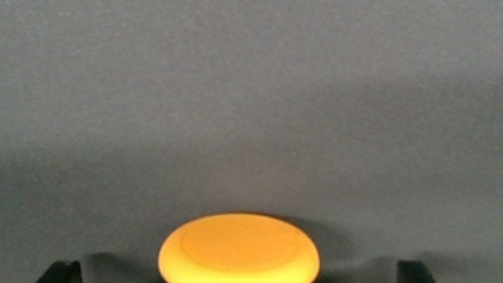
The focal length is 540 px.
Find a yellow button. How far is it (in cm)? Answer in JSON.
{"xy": [237, 262], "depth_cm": 13.1}
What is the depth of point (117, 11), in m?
0.143
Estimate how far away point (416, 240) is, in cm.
15.4
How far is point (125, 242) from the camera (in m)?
0.153
